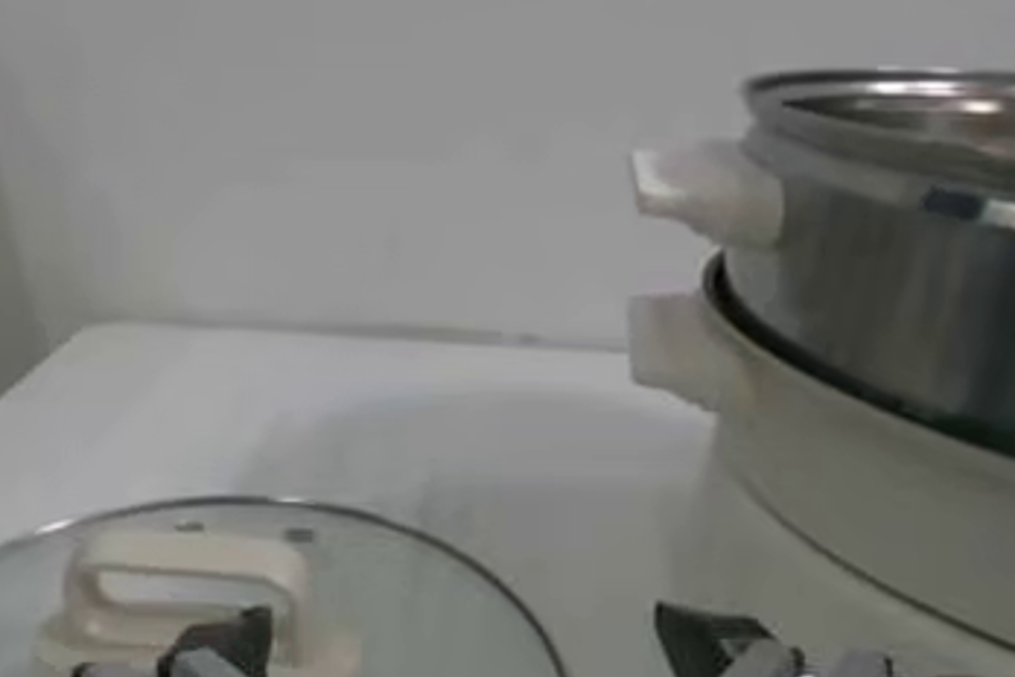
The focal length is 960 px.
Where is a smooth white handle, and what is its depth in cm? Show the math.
Pixel: (704, 185)
Endpoints: (637, 194), (783, 194)
Size in the image = 783 - 637 = 146 px
True size ≈ 4.5 cm
Distance from the camera = focal length × true size / size in the image = 960 × 4.5 / 146 = 29.6 cm
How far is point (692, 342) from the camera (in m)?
0.346
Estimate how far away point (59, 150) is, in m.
0.686
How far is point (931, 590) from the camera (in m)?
0.274
